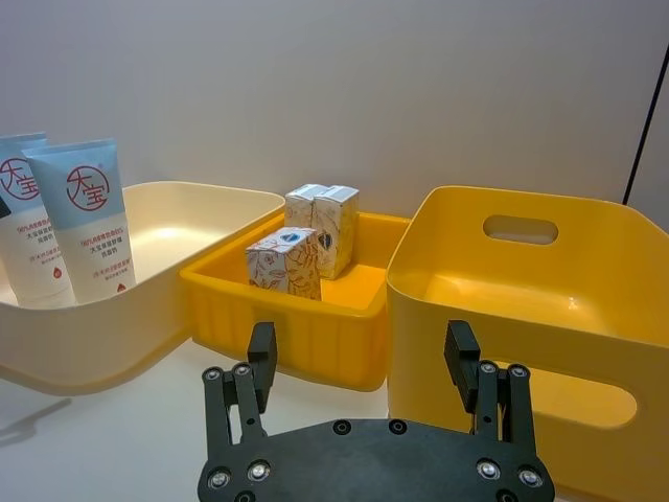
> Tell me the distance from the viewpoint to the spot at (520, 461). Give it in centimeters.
11.0
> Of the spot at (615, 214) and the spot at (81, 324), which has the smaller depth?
spot at (81, 324)
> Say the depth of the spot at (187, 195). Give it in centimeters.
61.8
